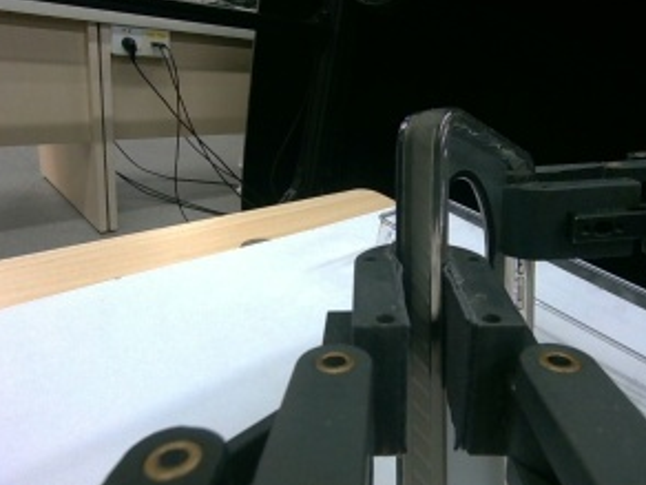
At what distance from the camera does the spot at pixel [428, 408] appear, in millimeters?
It's about 92 mm away.
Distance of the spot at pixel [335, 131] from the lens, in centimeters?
About 152.0 cm.
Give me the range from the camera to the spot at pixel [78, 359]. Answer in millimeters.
304 mm, roughly.
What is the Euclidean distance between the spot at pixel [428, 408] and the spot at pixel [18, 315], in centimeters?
Roughly 32.1 cm.
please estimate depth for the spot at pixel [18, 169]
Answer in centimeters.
211.5 cm or so.
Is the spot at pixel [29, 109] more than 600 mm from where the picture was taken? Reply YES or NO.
YES.
